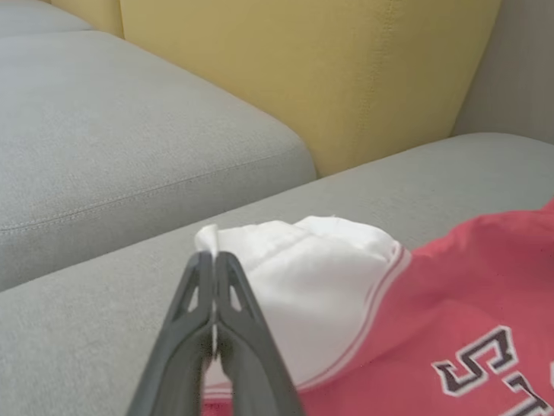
Operator: Say the depth of the yellow backrest at (x=302, y=40).
Robot: Approximately 66.3 centimetres.
Operator: Say the depth of the spot at pixel (x=148, y=136).
Robot: Approximately 55.1 centimetres.
Operator: Say the depth of the spot at pixel (x=452, y=196).
Robot: Approximately 44.8 centimetres.
Operator: Say the depth of the spot at pixel (x=149, y=109).
Robot: Approximately 63.2 centimetres.
Operator: Say the depth of the spot at pixel (x=332, y=5).
Robot: Approximately 60.2 centimetres.
Operator: Say the depth of the spot at pixel (x=515, y=355).
Robot: Approximately 25.7 centimetres.
Operator: distance the yellow backrest at (x=302, y=40) and the spot at pixel (x=452, y=196)
Robot: Somewhere around 38.1 centimetres.
